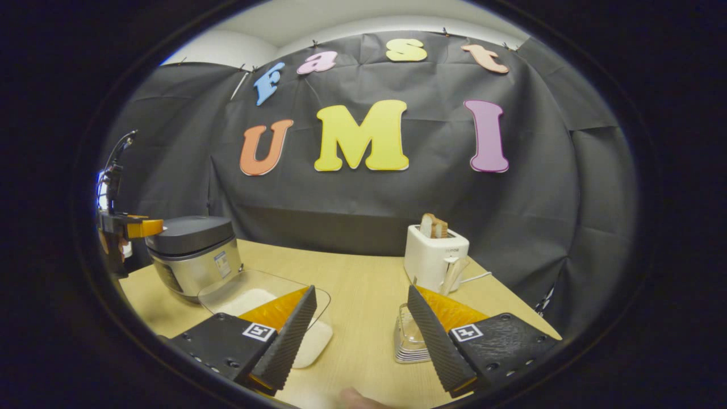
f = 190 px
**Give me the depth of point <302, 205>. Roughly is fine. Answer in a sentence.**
That's 70cm.

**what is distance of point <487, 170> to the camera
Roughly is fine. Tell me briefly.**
About 47cm from the camera.

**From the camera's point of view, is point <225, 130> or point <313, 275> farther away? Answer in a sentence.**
Point <225, 130> is further.

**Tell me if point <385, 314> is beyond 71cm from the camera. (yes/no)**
no

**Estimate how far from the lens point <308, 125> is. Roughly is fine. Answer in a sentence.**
I'd estimate 65cm.

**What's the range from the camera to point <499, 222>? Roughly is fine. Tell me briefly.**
Around 51cm.

